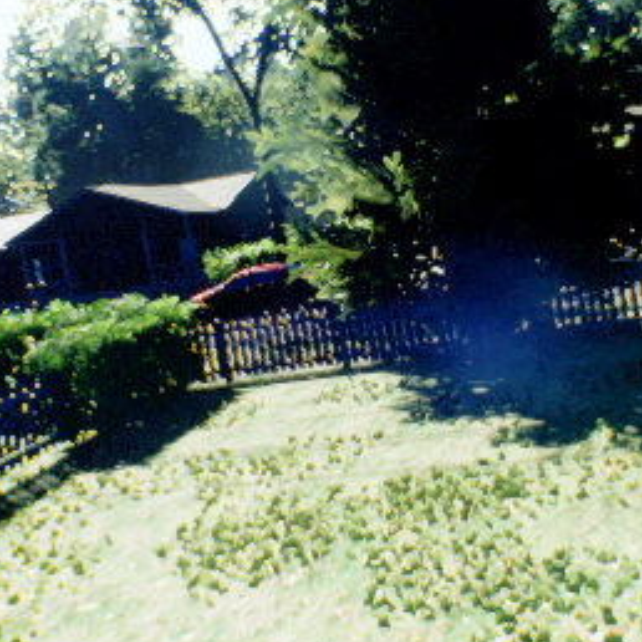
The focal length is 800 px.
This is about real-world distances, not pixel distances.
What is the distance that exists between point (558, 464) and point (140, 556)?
170 inches

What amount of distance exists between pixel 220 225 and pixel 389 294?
3396 centimetres

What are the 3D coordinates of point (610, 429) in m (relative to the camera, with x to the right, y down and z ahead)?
(3.37, 1.22, 9.16)

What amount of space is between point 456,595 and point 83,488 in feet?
19.7

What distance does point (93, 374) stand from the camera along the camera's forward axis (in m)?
13.0

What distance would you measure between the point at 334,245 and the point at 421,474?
251 inches

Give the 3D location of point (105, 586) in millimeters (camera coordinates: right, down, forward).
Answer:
(-1919, 2358, 7685)

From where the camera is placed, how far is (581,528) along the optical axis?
22.5 ft

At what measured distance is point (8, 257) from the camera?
51.5m

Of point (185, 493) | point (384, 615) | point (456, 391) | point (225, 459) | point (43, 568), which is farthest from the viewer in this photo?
point (456, 391)

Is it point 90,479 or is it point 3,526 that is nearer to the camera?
point 3,526

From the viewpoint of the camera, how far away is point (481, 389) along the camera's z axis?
12.2m

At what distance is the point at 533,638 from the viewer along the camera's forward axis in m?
5.43

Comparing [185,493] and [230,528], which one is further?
[185,493]

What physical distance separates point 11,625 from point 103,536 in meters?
1.80

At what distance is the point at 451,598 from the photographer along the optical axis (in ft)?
20.2

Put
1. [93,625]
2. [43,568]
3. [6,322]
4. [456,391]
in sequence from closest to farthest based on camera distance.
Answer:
[93,625], [43,568], [456,391], [6,322]

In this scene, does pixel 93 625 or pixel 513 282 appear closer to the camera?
pixel 93 625

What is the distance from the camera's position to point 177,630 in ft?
21.5

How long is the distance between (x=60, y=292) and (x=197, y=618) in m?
44.2

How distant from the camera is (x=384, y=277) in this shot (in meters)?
12.4

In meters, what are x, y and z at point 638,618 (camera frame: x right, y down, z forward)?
(2.13, 1.95, 5.40)

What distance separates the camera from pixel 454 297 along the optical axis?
476 inches
